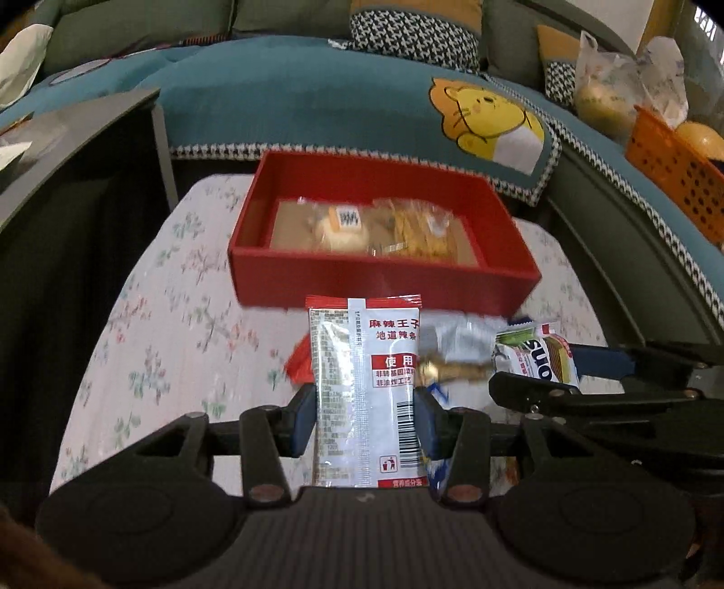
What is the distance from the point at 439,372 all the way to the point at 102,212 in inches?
20.56

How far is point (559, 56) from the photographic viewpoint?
630 mm

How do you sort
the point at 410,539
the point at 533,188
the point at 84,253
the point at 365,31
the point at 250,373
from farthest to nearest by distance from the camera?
1. the point at 365,31
2. the point at 533,188
3. the point at 84,253
4. the point at 250,373
5. the point at 410,539

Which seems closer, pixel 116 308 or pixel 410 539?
pixel 410 539

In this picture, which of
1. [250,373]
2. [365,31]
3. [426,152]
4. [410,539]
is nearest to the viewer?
[410,539]

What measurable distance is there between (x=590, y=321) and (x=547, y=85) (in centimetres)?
72.0

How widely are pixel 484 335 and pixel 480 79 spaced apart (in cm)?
72.5

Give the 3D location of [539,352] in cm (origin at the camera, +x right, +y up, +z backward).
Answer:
(9.8, -2.1, -17.2)

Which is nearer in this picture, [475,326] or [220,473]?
[220,473]

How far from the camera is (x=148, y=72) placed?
0.437m

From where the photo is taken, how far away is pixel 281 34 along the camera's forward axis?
725mm

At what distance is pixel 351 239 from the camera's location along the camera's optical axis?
12.68 inches

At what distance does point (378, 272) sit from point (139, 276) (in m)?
0.261

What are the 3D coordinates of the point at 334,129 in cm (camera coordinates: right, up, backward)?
(-4.8, 28.6, -46.7)

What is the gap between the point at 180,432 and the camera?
0.084 meters

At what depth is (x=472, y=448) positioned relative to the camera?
0.077m

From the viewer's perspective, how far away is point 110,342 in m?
0.256

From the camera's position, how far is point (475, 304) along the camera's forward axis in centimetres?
32.2

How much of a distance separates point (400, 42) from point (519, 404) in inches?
33.49

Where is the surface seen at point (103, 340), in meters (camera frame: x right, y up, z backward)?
(-0.254, -0.025, -0.256)

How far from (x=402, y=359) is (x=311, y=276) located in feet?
0.476

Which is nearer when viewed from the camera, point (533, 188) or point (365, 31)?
point (533, 188)

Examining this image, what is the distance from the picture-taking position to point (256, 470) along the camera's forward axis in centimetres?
6.8
